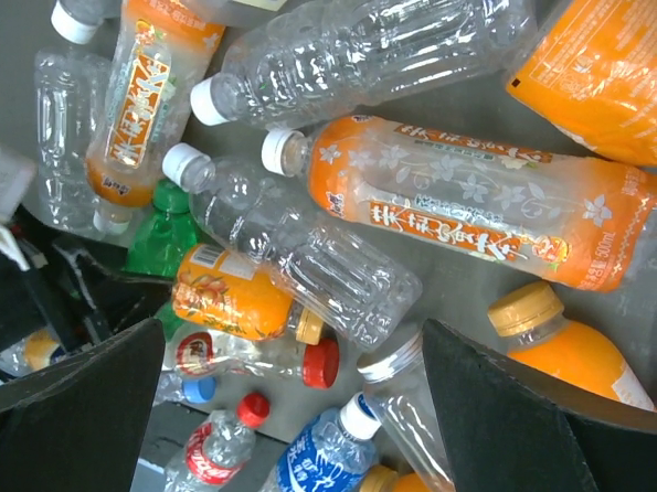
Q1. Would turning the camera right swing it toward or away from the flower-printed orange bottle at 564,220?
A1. Toward.

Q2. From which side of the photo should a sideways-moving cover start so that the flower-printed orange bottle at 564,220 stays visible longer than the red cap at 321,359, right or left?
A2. Left.

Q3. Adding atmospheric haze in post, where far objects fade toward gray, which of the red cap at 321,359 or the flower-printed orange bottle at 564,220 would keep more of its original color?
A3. The flower-printed orange bottle.

